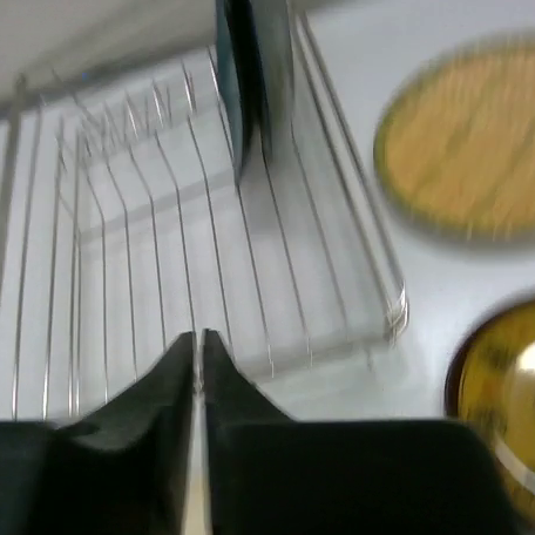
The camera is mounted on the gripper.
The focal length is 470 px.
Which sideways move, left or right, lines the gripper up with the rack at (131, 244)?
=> left
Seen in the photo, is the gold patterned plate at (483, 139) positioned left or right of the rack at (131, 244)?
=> right
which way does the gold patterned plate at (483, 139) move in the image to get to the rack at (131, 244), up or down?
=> down
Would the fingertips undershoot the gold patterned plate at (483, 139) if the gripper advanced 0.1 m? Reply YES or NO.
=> YES
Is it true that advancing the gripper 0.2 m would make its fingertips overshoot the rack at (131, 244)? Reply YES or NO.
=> NO
